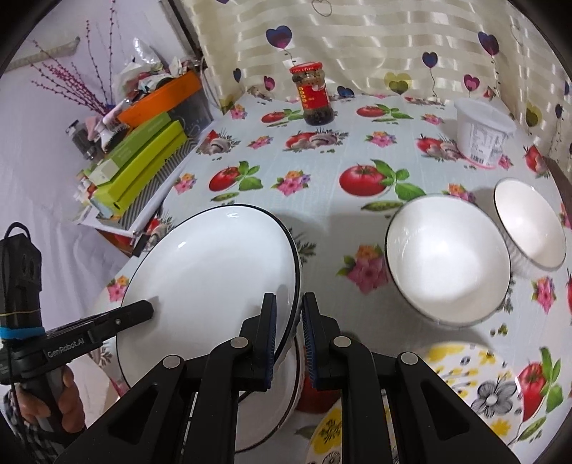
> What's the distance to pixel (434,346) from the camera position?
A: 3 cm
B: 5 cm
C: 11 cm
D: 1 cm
C: 11 cm
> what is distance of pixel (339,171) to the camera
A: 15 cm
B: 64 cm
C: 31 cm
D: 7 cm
C: 31 cm
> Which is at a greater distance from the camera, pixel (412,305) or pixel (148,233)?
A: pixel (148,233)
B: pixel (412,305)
A: pixel (148,233)
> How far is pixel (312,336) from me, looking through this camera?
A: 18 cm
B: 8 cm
B: 8 cm
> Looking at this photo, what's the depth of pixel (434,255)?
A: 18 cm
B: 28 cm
A: 18 cm
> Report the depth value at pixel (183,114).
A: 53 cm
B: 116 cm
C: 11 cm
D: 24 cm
A: 53 cm
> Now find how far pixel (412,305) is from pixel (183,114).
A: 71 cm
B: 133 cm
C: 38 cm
A: 71 cm
